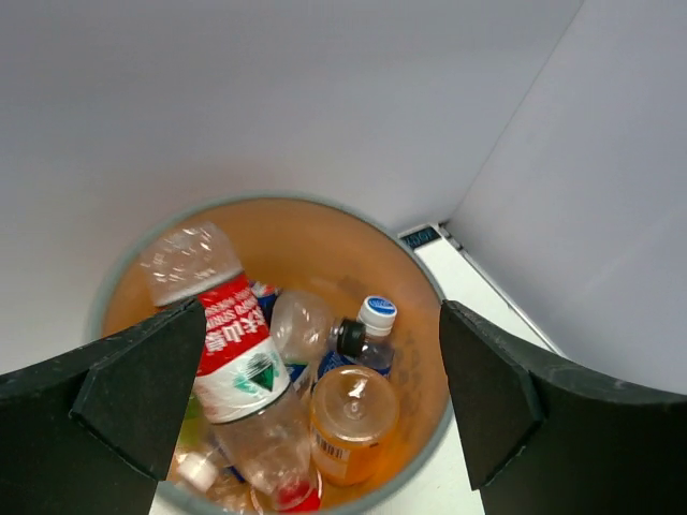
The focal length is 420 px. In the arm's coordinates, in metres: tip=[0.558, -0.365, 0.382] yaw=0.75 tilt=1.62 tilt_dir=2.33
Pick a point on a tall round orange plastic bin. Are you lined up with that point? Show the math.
Tall round orange plastic bin: pixel (427, 282)
Spot straight below the gripper: (268, 454)
Error right in the image ~ 0.107 m
Error up in the image ~ 0.123 m
Image right, in the arm's axes = (cos(yaw), sin(yaw)) = (cos(0.75), sin(0.75)) = (0.732, 0.682)
Image up, in the arm's axes = (-sin(yaw), cos(yaw)) = (-0.682, 0.732)
Move = error right * image right + error up * image up = 0.107 * (0.732, 0.682) + 0.123 * (-0.682, 0.732) = (-0.006, 0.163) m
Goal = tip + move = (0.558, -0.365) + (-0.006, 0.163) = (0.552, -0.202) m
Distance to move = sqrt((-0.006)**2 + 0.163**2) = 0.163 m
Lined up (within 0.02 m)? 0.163 >= 0.02, so no
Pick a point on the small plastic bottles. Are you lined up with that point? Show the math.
Small plastic bottles: pixel (238, 363)
Spot straight below the gripper: (268, 454)
Error right in the image ~ -0.027 m
Error up in the image ~ 0.041 m
Image right, in the arm's axes = (cos(yaw), sin(yaw)) = (cos(0.75), sin(0.75)) = (0.732, 0.682)
Image up, in the arm's axes = (-sin(yaw), cos(yaw)) = (-0.682, 0.732)
Move = error right * image right + error up * image up = -0.027 * (0.732, 0.682) + 0.041 * (-0.682, 0.732) = (-0.048, 0.012) m
Goal = tip + move = (0.558, -0.365) + (-0.048, 0.012) = (0.510, -0.353) m
Distance to move = sqrt((-0.048)**2 + 0.012**2) = 0.049 m
Lined up (within 0.02 m)? 0.049 >= 0.02, so no
